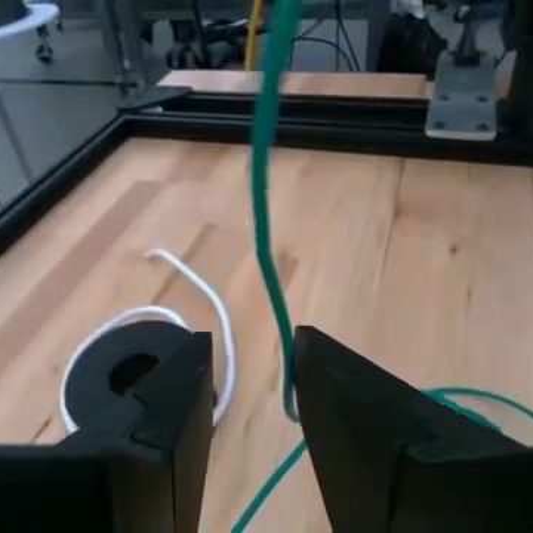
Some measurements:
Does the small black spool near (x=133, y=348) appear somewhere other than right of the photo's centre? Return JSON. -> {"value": "yes"}
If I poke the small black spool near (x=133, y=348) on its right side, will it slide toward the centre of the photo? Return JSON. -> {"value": "no"}
